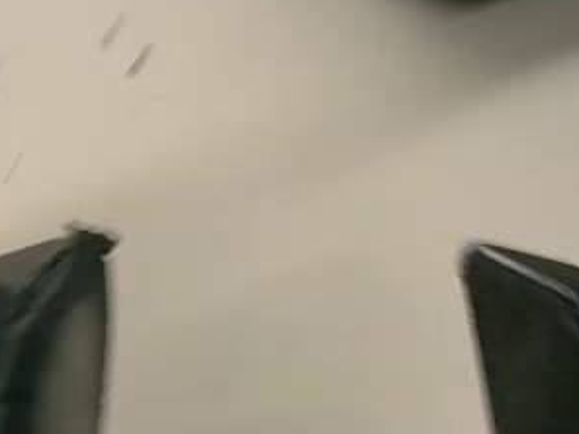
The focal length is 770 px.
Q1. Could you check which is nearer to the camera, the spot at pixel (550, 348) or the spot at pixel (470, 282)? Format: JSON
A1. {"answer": "spot at pixel (550, 348)"}

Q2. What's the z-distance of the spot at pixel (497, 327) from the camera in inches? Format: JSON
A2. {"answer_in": 3.6}

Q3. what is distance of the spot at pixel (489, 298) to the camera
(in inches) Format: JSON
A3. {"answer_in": 3.7}

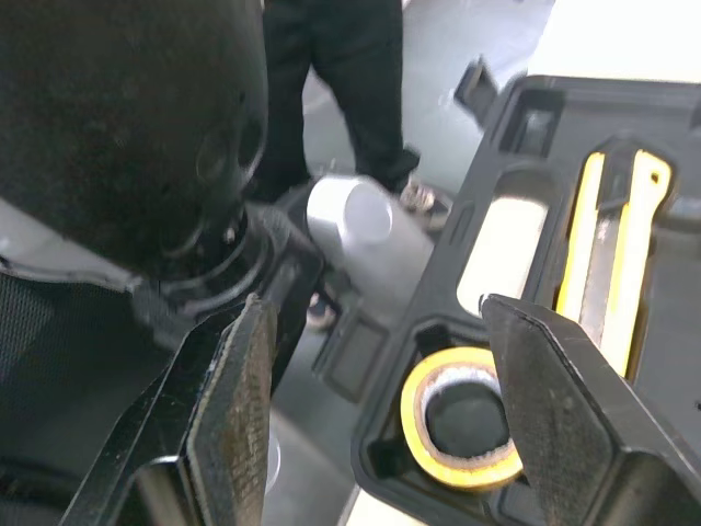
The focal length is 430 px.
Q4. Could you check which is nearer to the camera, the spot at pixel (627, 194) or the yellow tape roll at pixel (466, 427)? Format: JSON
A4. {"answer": "yellow tape roll at pixel (466, 427)"}

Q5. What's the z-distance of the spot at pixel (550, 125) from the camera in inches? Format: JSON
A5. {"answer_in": 9.5}

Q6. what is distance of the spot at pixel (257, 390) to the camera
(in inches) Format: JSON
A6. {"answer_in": 3.0}

